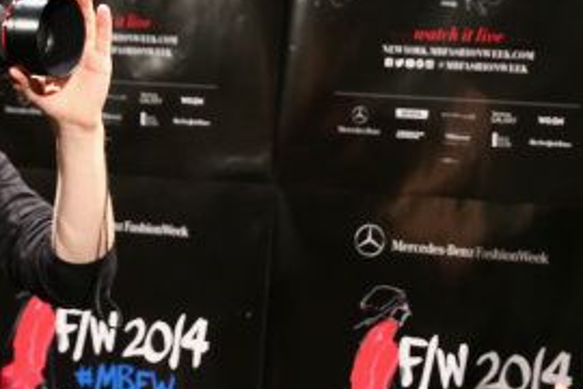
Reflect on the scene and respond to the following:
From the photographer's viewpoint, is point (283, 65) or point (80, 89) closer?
point (80, 89)

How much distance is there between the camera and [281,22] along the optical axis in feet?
9.99

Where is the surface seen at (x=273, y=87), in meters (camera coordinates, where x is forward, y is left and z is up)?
(3.04, 0.04, 0.24)

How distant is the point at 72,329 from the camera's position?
10.5ft

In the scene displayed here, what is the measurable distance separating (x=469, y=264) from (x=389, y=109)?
38cm

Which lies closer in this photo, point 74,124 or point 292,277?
point 74,124

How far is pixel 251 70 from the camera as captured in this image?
3.06 m

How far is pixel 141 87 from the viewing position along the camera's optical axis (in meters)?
3.16

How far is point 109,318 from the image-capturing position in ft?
10.4

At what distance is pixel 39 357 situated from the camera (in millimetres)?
3229

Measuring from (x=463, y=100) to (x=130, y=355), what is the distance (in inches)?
38.8

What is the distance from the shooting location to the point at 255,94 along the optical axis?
3057 millimetres

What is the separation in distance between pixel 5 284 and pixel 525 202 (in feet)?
4.24

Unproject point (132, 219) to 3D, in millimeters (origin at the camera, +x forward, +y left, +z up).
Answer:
(3156, 368, -58)

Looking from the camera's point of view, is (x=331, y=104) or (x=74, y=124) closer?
(x=74, y=124)

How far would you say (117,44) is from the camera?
10.5ft

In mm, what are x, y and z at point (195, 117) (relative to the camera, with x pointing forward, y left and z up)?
(3118, 221, 177)

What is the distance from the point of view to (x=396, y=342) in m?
2.89

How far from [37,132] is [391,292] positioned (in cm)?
98

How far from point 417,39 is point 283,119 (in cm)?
36

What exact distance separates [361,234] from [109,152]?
2.17 feet
